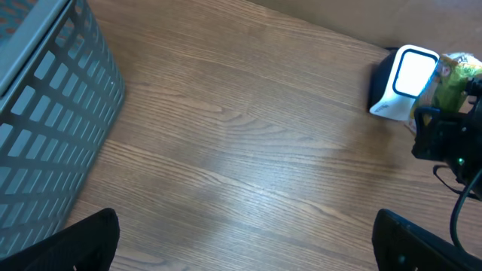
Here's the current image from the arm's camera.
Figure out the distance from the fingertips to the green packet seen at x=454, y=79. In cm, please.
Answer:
Approximately 39.5 cm.
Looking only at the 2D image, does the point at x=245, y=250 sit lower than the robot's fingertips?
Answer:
Yes.
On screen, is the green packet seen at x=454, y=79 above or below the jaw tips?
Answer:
Above.
